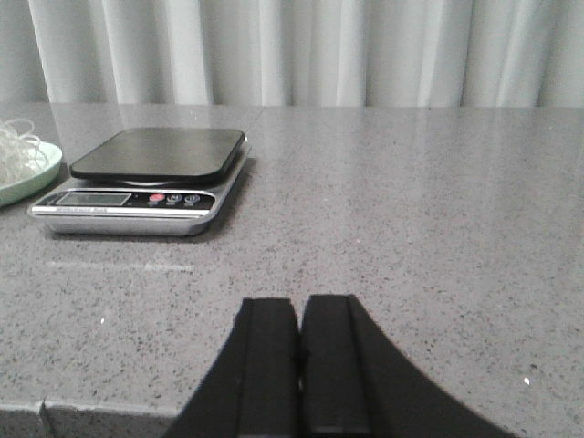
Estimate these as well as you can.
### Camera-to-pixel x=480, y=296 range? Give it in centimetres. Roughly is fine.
approx. 27 cm

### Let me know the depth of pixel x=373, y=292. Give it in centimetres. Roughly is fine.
approx. 28 cm

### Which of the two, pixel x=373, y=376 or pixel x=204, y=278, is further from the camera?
pixel x=204, y=278

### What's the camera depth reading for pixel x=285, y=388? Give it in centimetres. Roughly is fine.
approx. 8 cm

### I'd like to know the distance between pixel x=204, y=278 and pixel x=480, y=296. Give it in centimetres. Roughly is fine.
approx. 17 cm

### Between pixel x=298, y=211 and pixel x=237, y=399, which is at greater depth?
pixel x=298, y=211

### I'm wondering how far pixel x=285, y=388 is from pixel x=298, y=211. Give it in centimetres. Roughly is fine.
approx. 31 cm

